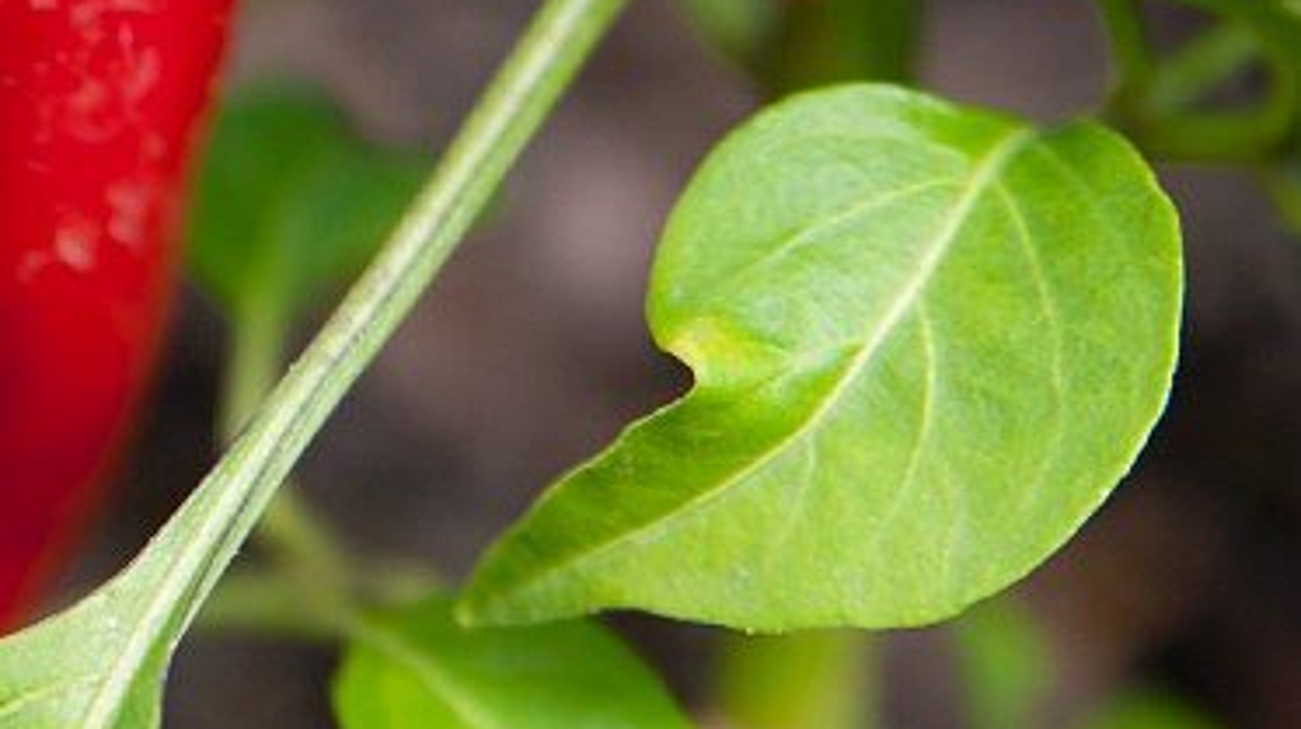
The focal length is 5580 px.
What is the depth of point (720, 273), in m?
0.281
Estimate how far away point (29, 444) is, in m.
0.346
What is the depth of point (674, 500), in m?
0.278
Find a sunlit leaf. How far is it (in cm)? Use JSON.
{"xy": [870, 374], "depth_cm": 28.0}
